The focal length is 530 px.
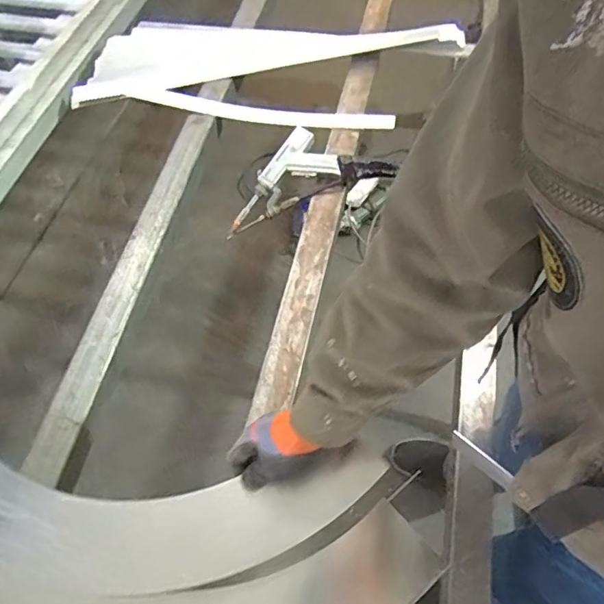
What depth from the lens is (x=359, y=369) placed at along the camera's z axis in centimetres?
51.6

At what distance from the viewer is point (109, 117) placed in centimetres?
210.3

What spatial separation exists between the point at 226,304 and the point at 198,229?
12.70 inches

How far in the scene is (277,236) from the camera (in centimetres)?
168.6

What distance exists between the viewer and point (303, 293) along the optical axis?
2.811 ft

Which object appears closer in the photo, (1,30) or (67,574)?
(67,574)

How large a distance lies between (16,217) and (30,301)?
41.6 cm

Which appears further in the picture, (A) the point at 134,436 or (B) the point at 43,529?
(A) the point at 134,436

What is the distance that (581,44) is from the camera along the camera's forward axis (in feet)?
0.782

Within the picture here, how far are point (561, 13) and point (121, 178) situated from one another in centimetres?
191.5

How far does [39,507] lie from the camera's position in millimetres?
637

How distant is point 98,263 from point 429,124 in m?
1.506

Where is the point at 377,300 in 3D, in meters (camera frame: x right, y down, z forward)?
(0.069, -0.002, 0.479)

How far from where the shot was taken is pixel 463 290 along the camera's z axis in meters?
0.446

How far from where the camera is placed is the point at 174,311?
1.580 meters

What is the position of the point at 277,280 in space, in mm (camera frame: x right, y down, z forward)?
(-76, -67, 1640)

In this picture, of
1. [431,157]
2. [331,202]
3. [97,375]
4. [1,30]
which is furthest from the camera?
[1,30]

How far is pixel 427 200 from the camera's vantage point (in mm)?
422

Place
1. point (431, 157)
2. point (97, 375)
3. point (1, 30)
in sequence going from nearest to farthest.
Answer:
point (431, 157)
point (97, 375)
point (1, 30)

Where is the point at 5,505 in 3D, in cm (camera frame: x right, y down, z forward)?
(-36.2, 24.9, 64.1)

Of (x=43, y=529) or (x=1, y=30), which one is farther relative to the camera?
(x=1, y=30)

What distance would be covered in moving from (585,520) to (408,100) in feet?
5.762

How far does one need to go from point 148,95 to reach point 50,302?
799 millimetres
